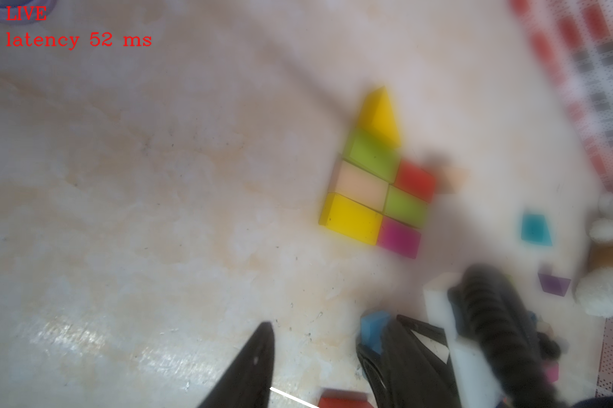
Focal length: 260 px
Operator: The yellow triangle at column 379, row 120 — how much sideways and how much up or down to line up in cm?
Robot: 4.9 centimetres right and 3.7 centimetres up.
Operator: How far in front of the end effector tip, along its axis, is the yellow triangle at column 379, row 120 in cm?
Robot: 17.9 centimetres.
